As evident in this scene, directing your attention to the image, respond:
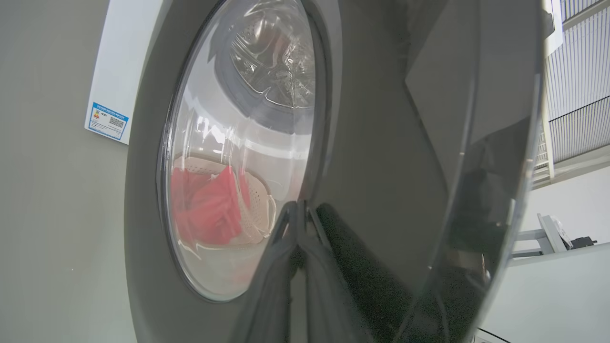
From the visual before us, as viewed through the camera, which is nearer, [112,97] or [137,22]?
[137,22]

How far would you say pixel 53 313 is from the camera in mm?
381

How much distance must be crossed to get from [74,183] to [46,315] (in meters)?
0.246

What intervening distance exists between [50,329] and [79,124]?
16.20 inches

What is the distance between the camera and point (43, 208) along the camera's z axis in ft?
1.395

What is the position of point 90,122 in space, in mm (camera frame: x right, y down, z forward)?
(-483, -96, 517)

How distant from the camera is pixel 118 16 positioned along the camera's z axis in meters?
0.332

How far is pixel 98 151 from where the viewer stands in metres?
0.529

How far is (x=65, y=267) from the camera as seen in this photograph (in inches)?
16.44

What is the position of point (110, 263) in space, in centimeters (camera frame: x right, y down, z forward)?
(-39.5, 20.4, 46.9)

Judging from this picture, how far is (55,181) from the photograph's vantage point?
45.4 centimetres

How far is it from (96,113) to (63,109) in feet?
0.261

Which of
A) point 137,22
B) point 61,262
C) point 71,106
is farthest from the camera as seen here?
point 71,106

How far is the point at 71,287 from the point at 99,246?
0.267 ft

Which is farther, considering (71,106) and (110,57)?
(71,106)

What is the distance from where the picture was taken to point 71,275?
1.378 ft

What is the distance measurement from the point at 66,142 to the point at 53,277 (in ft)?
0.909

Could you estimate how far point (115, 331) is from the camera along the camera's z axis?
0.431 metres

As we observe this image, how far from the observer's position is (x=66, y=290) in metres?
0.406

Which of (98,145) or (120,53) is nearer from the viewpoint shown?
(120,53)

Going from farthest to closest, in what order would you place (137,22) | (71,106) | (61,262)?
(71,106)
(61,262)
(137,22)

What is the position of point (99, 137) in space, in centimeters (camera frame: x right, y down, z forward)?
(-48.0, -6.3, 54.1)

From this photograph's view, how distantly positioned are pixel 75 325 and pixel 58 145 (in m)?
0.358
